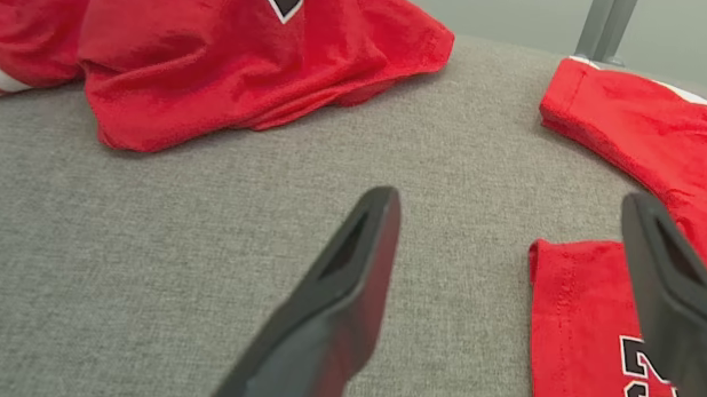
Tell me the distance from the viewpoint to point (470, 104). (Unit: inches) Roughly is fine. approx. 13 inches
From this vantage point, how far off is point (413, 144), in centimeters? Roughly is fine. approx. 28 centimeters
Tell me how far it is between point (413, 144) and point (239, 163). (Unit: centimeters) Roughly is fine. approx. 8 centimeters
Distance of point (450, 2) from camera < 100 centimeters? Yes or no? yes
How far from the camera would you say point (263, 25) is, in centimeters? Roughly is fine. approx. 27 centimeters
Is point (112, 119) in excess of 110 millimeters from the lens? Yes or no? yes
